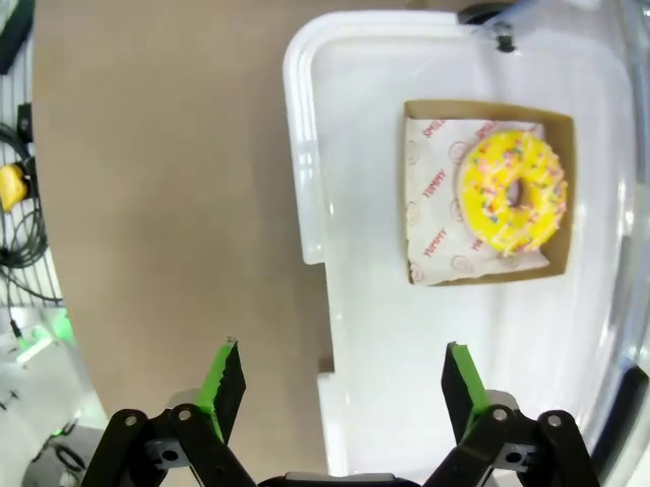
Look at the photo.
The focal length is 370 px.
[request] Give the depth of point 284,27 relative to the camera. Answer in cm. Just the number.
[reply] 24.3
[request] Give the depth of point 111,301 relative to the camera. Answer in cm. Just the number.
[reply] 30.4
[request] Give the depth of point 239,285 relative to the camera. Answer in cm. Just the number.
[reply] 30.0
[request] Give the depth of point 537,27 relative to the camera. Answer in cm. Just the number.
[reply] 22.2
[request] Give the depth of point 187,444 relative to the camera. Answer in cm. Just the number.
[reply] 8.1
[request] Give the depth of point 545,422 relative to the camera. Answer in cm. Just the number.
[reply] 8.0
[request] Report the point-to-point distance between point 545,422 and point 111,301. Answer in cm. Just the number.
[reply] 34.4
